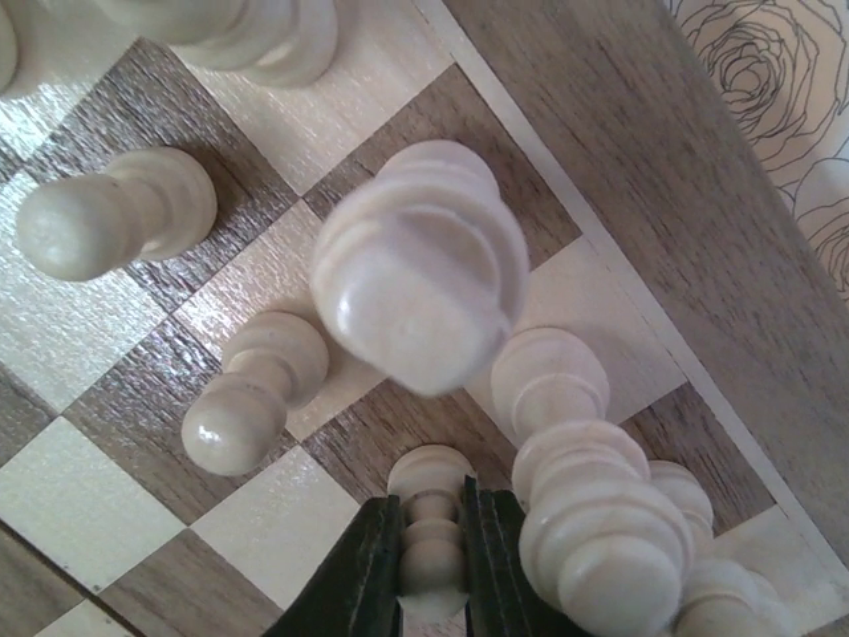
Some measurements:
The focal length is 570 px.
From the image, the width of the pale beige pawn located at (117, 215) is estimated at one centimetre.
